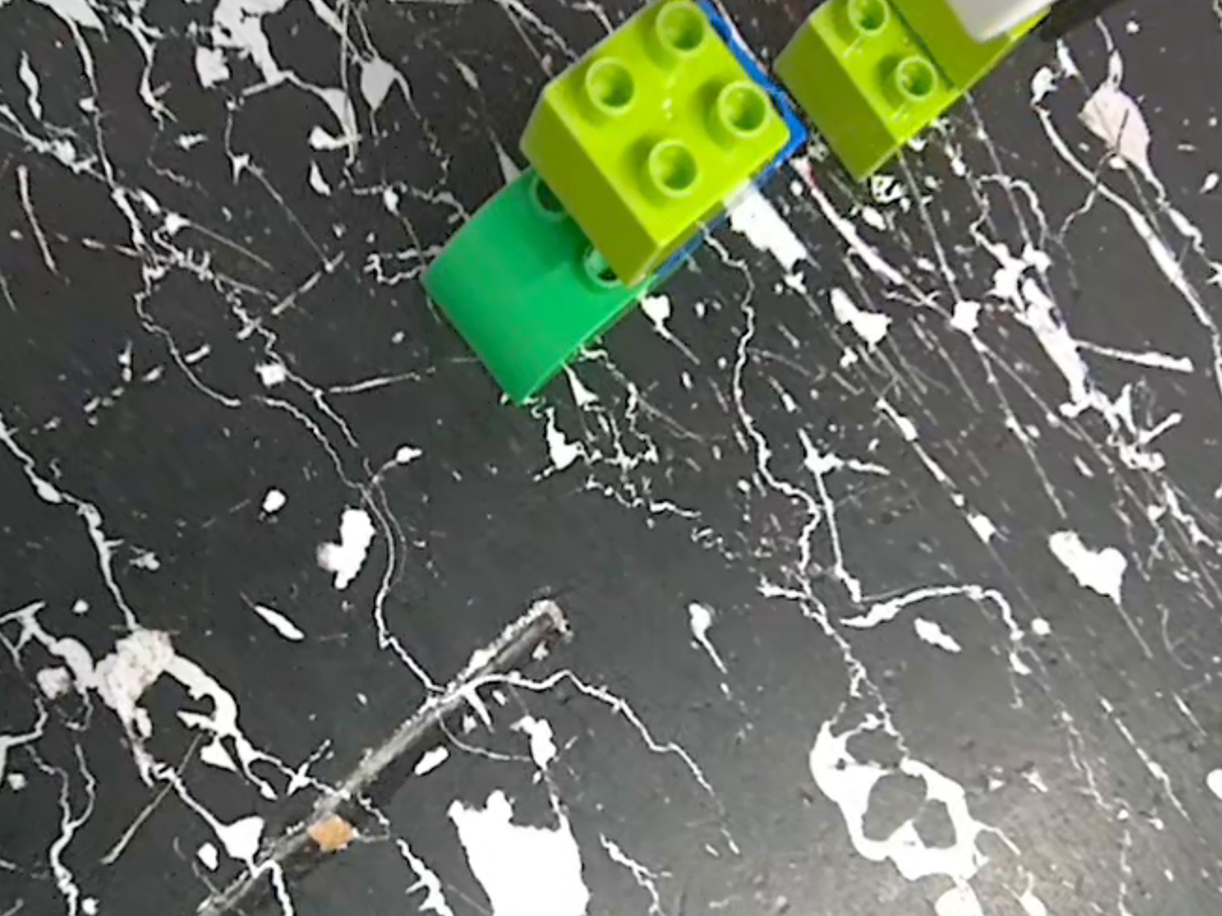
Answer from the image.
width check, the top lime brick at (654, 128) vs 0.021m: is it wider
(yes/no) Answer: yes
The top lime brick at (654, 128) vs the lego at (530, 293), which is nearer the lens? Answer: The top lime brick is nearer.
